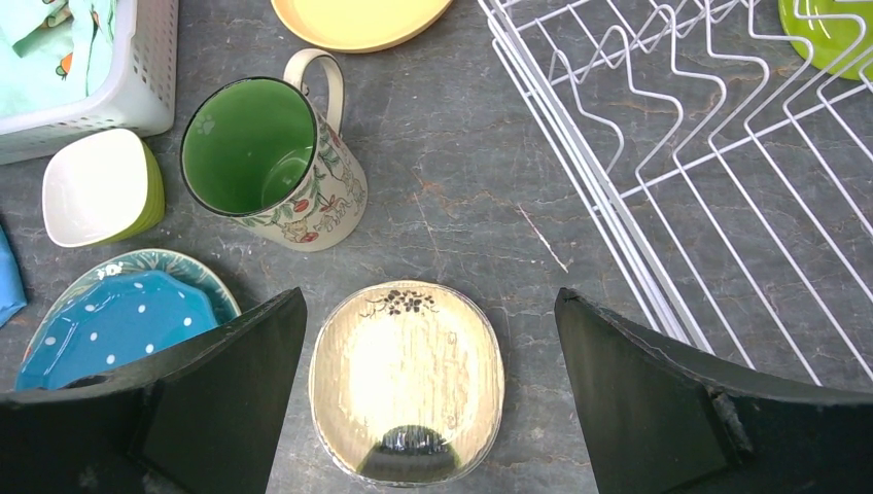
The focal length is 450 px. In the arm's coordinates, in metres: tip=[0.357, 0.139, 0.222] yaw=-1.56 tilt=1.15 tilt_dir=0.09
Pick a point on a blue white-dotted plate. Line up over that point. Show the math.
Blue white-dotted plate: pixel (140, 311)
Spot straight below the gripper: (473, 334)
Gap right in the image ≈ -0.282 m
Gap up in the image ≈ 0.020 m
Image right, in the arm's axes = (cos(yaw), sin(yaw)) = (cos(-1.56), sin(-1.56)) = (0.011, -1.000)
Image up, in the arm's axes = (-sin(yaw), cos(yaw)) = (1.000, 0.011)
Move = gap right · image right + gap up · image up = -0.282 · (0.011, -1.000) + 0.020 · (1.000, 0.011) = (0.017, 0.282) m
Target = tip + move = (0.357, 0.139) + (0.017, 0.282) = (0.374, 0.421) m
Distance to move = √(0.017² + 0.282²) = 0.283 m
Already lined up (within 0.02 m)? 0.283 ≥ 0.02, so no
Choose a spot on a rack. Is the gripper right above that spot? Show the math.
Rack: pixel (707, 134)
Spot straight below the gripper: (473, 334)
Gap right in the image ≈ 0.192 m
Gap up in the image ≈ 0.158 m
Image right, in the arm's axes = (cos(yaw), sin(yaw)) = (cos(-1.56), sin(-1.56)) = (0.011, -1.000)
Image up, in the arm's axes = (-sin(yaw), cos(yaw)) = (1.000, 0.011)
Move = gap right · image right + gap up · image up = 0.192 · (0.011, -1.000) + 0.158 · (1.000, 0.011) = (0.160, -0.190) m
Target = tip + move = (0.357, 0.139) + (0.160, -0.190) = (0.517, -0.051) m
Distance to move = √(0.160² + (-0.190)²) = 0.248 m
Lined up (within 0.02 m)? 0.248 ≥ 0.02, so no
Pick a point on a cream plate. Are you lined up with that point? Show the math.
Cream plate: pixel (408, 364)
Spot straight below the gripper: (473, 334)
Gap right in the image ≈ -0.052 m
Gap up in the image ≈ -0.022 m
Image right, in the arm's axes = (cos(yaw), sin(yaw)) = (cos(-1.56), sin(-1.56)) = (0.011, -1.000)
Image up, in the arm's axes = (-sin(yaw), cos(yaw)) = (1.000, 0.011)
Move = gap right · image right + gap up · image up = -0.052 · (0.011, -1.000) + (-0.022) · (1.000, 0.011) = (-0.023, 0.052) m
Target = tip + move = (0.357, 0.139) + (-0.023, 0.052) = (0.334, 0.191) m
Distance to move = √((-0.023)² + 0.052²) = 0.057 m
Lined up (within 0.02 m)? 0.057 ≥ 0.02, so no
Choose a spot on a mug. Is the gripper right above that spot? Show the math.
Mug: pixel (271, 169)
Spot straight below the gripper: (473, 334)
Gap right in the image ≈ -0.171 m
Gap up in the image ≈ 0.142 m
Image right, in the arm's axes = (cos(yaw), sin(yaw)) = (cos(-1.56), sin(-1.56)) = (0.011, -1.000)
Image up, in the arm's axes = (-sin(yaw), cos(yaw)) = (1.000, 0.011)
Move = gap right · image right + gap up · image up = -0.171 · (0.011, -1.000) + 0.142 · (1.000, 0.011) = (0.140, 0.173) m
Target = tip + move = (0.357, 0.139) + (0.140, 0.173) = (0.497, 0.312) m
Distance to move = √(0.140² + 0.173²) = 0.223 m
Lined up (within 0.02 m)? 0.223 ≥ 0.02, so no
